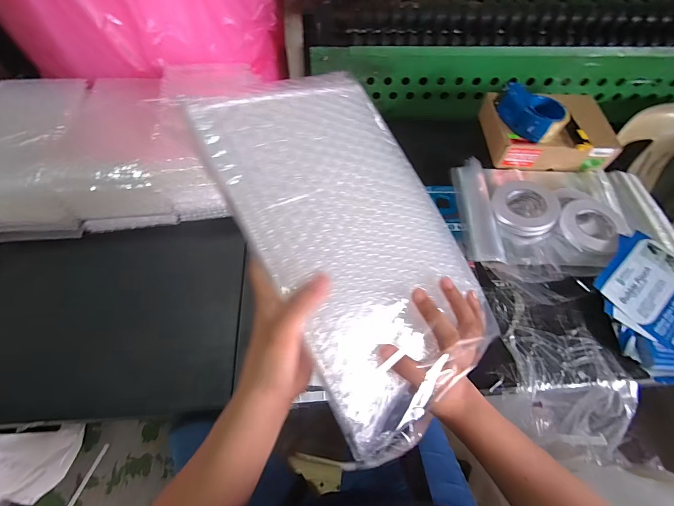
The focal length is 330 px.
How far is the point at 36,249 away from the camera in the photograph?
67.0 cm

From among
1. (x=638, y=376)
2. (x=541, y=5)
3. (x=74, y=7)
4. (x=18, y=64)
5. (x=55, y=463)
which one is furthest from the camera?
(x=18, y=64)

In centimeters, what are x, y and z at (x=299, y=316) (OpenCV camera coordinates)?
(-2.7, 4.6, 23.4)

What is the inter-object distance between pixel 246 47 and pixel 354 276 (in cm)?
81.8

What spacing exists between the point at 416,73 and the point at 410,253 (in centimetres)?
80.9

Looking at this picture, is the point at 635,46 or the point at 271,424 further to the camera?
the point at 635,46

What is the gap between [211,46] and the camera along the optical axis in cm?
75.1

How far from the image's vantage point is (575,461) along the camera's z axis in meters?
0.642

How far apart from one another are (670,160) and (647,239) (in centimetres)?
57.5

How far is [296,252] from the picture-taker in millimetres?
248

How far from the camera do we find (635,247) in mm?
654

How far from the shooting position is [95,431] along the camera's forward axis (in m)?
1.124

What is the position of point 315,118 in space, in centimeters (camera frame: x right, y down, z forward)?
(-2.0, -12.2, 29.6)

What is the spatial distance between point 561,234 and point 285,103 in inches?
26.14

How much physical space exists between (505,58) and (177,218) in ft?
3.038

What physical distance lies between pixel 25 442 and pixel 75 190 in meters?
0.828

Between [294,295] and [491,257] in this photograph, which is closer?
[294,295]

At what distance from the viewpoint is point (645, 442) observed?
1173 mm

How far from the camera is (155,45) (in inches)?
27.83

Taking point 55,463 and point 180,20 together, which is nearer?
point 180,20

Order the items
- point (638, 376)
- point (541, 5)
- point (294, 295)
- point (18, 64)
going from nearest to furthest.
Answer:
point (294, 295) → point (638, 376) → point (541, 5) → point (18, 64)

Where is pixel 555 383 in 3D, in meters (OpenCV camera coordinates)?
(0.367, 0.219, 0.546)

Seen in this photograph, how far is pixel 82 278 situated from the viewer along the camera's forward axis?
0.750 m
